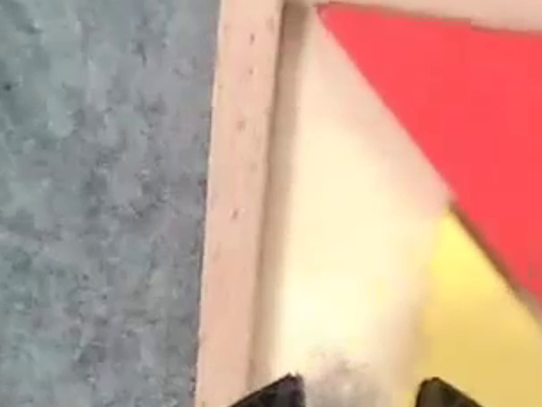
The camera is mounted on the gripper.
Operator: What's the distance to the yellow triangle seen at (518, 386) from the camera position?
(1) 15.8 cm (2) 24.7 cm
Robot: 1
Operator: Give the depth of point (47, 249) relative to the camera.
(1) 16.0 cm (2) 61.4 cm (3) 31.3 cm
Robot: 1
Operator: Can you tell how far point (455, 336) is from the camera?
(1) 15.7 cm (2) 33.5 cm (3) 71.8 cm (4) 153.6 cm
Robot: 1
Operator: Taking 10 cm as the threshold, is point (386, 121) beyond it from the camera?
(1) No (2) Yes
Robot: 2
